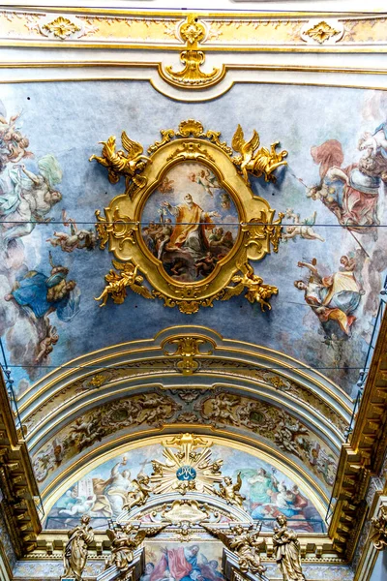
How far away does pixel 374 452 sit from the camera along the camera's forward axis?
44.1 feet

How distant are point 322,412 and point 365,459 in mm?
2311

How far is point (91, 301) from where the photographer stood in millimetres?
15656

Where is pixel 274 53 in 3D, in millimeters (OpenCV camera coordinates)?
(1417, -4149, 14109)

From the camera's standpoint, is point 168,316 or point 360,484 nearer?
point 360,484

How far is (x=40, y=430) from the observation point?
50.6 feet

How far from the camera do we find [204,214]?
15531mm

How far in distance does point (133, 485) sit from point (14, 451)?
309cm

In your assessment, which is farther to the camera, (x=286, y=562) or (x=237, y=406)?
(x=237, y=406)

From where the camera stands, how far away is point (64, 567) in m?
12.8

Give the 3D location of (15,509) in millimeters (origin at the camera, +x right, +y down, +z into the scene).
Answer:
(-3088, 3812, 13992)

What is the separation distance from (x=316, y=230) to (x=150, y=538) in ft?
20.7

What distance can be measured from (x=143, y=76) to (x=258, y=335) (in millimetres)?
5520

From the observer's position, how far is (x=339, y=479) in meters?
13.8

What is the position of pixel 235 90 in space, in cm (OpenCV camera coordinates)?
(75, -358, 1442)

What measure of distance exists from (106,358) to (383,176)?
6523 millimetres

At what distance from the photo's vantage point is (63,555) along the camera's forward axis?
1370 centimetres

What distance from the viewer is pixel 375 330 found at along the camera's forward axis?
1373 cm

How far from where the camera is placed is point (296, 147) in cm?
1460

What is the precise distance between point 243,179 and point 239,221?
85 centimetres
